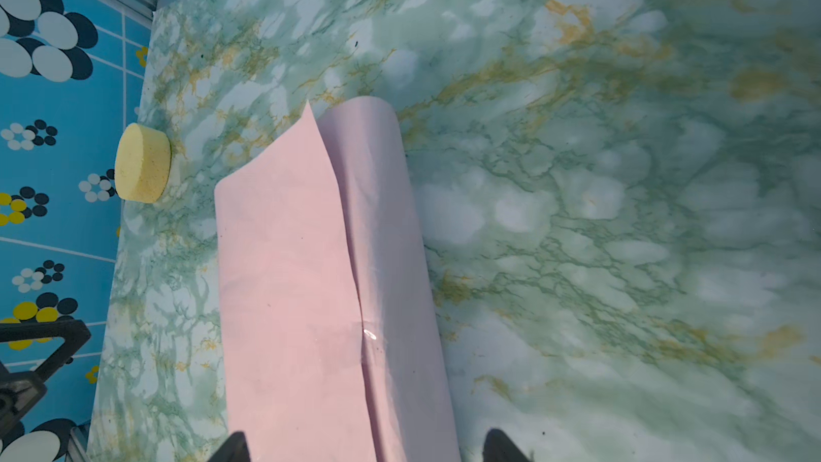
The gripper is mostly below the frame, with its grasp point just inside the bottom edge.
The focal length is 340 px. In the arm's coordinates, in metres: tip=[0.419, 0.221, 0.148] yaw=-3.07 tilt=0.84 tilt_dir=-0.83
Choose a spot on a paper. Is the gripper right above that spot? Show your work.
Paper: at (325, 328)
Where the gripper would land: (489, 375)
Gap right in the image: about -0.060 m
Gap up in the image: about 0.027 m
Image right, in the arm's axes = (cos(yaw), sin(yaw)) = (cos(-3.07), sin(-3.07)) = (-0.997, -0.072)
Image up, in the arm's axes = (-sin(yaw), cos(yaw)) = (0.072, -0.997)
Move = gap right * image right + gap up * image up = -0.060 * (-0.997, -0.072) + 0.027 * (0.072, -0.997) = (0.062, -0.023) m
Target = tip + move = (0.419, 0.221) + (0.062, -0.023) = (0.481, 0.198) m
Distance to move = sqrt(0.062^2 + (-0.023)^2) = 0.066 m
Lined up (within 0.02 m)? 0.066 >= 0.02, so no
